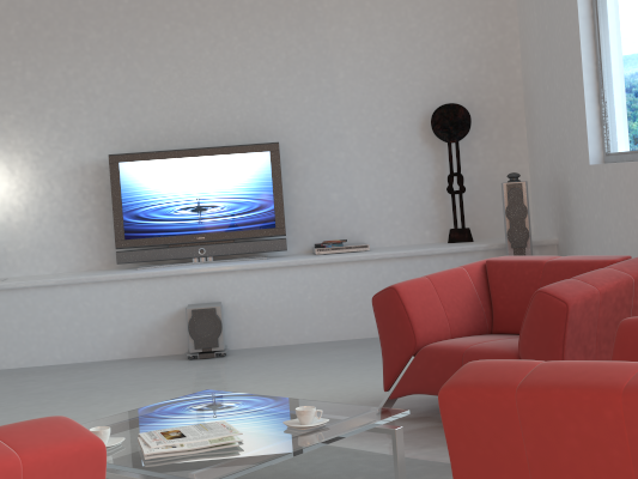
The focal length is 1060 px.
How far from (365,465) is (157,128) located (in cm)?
471

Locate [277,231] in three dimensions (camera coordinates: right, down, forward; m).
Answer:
(-0.34, -0.06, 8.48)

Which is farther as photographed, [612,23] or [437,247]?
[437,247]

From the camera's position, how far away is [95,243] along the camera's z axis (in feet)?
28.2

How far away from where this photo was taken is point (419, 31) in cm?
875

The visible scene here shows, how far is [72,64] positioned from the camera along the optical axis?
8.53 metres

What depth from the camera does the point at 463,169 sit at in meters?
8.83

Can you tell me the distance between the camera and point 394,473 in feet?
14.4

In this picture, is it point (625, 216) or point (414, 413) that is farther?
point (625, 216)

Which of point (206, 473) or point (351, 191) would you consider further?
point (351, 191)

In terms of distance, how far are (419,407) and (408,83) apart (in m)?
3.81

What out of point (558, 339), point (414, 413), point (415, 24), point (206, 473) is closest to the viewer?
point (206, 473)

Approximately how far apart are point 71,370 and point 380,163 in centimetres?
298

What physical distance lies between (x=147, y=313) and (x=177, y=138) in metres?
1.50

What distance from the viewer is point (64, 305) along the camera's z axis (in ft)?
26.3

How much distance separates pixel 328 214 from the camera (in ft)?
28.7

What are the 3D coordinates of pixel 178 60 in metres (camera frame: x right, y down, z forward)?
(-1.14, -1.46, 8.59)

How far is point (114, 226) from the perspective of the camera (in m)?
8.38

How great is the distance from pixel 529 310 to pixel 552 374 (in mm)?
2000

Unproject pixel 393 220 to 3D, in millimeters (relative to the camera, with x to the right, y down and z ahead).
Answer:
(613, -156, 8797)

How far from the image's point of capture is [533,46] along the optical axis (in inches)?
332

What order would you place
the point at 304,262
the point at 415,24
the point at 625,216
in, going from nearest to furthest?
1. the point at 625,216
2. the point at 304,262
3. the point at 415,24

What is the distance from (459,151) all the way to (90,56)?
309 centimetres
